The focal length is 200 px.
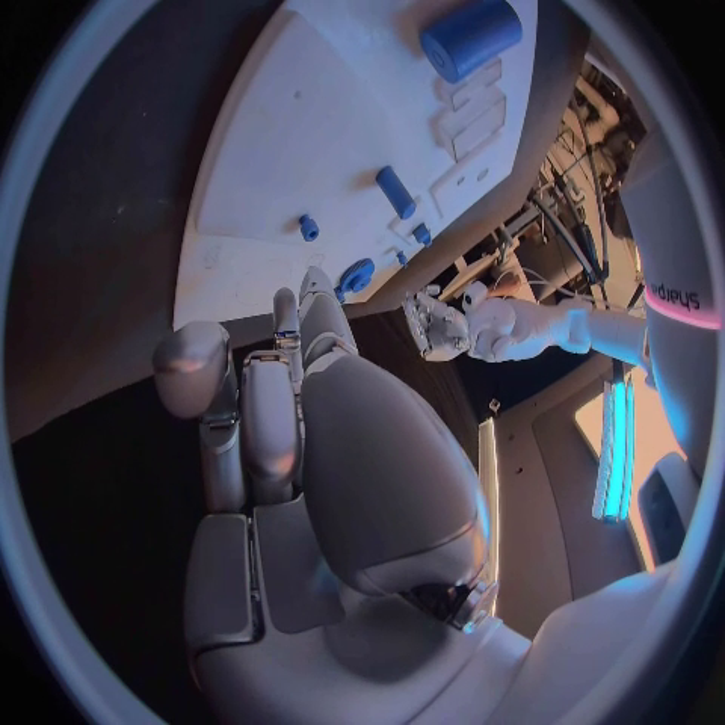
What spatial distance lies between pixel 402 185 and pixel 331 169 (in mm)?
58

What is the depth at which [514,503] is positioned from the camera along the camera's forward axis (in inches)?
60.38

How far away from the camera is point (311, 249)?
200 mm

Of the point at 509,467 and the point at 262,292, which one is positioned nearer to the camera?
the point at 262,292

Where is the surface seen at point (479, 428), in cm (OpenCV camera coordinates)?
(195.0, 84.5, 282.3)

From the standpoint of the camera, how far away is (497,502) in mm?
1697

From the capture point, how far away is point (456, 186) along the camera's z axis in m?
0.22

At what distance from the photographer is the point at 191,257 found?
0.11 meters

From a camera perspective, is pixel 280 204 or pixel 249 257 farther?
pixel 249 257

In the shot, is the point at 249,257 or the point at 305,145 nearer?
the point at 305,145

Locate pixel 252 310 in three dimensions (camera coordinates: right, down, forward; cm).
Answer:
(-12.8, -5.1, 22.7)

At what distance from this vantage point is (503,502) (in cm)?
164.3

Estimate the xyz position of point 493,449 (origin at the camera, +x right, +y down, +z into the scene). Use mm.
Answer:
(1867, 961, 2320)

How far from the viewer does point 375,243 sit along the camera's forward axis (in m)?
0.27

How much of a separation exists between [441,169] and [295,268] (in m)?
0.20

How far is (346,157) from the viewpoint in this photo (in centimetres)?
11.5

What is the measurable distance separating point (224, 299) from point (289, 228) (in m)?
0.10

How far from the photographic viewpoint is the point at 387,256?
0.32 m

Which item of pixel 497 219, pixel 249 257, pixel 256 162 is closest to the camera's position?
pixel 256 162

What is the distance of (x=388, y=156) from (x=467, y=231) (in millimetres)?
431

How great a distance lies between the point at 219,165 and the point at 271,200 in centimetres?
4.3

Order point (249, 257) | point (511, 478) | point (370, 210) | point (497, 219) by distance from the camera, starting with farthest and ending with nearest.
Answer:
point (511, 478) → point (497, 219) → point (370, 210) → point (249, 257)

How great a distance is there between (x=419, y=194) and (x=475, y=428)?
308.0 cm
